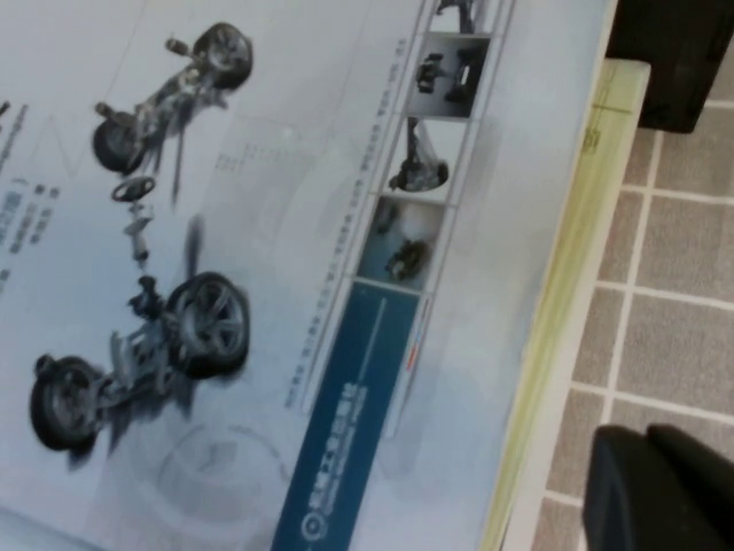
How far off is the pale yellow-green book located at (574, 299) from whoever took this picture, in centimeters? Estimated at 20.8 cm.
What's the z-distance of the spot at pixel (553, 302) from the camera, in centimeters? 20.9 cm.
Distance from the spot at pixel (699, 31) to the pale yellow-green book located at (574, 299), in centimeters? Estimated: 9.2 cm.
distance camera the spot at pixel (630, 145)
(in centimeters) Close to 22.1 cm.
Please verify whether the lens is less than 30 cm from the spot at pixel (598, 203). yep
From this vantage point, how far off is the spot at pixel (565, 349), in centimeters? The depth is 21.1 cm.
